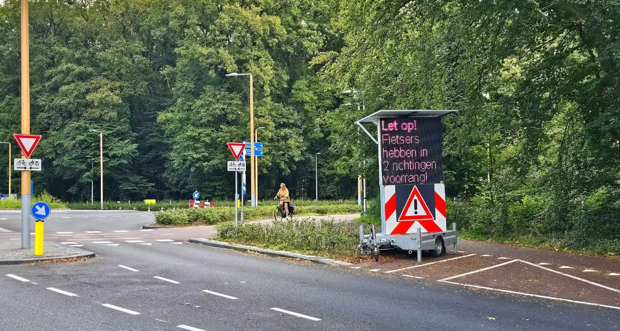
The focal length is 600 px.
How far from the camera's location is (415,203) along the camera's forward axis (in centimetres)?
1404

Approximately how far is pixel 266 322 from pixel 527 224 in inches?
498

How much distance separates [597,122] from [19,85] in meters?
58.2

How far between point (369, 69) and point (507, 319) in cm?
1181

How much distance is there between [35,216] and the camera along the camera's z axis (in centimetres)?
1460

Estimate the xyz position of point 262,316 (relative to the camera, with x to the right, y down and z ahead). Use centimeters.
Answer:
(-63, 203, 807)

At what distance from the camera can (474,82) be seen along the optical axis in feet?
50.1

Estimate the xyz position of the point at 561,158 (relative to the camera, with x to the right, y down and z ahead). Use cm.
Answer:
(682, -18, 1625)

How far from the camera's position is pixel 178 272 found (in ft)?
40.5

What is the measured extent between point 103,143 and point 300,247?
145 feet

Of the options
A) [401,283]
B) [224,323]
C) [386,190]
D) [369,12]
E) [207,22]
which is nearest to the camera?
[224,323]

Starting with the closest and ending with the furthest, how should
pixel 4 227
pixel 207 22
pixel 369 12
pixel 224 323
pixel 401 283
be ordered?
pixel 224 323 < pixel 401 283 < pixel 369 12 < pixel 4 227 < pixel 207 22

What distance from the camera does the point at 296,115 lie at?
2108 inches

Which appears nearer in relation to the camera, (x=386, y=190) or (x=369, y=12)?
(x=386, y=190)

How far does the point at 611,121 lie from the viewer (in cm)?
1323

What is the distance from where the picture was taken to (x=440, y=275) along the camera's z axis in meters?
11.8

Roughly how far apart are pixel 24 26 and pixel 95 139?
4077 centimetres

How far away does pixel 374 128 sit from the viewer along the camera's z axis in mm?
22656

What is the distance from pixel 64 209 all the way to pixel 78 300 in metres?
41.9

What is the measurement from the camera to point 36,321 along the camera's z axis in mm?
7715

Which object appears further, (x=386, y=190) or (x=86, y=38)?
(x=86, y=38)

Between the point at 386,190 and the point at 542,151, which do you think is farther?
the point at 542,151

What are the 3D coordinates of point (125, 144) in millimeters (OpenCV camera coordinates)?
(-17444, -2010, 56594)
